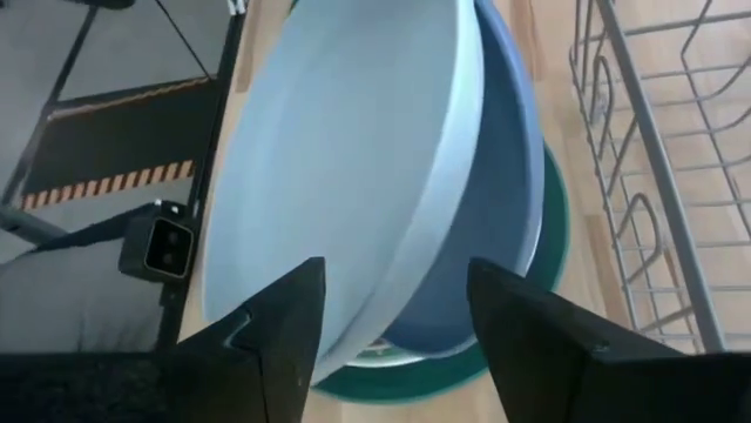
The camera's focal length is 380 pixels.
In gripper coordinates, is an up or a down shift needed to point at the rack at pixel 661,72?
The gripper should go up.

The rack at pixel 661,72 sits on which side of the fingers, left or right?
For the rack at pixel 661,72, it's right.

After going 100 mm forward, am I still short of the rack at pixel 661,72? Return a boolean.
True

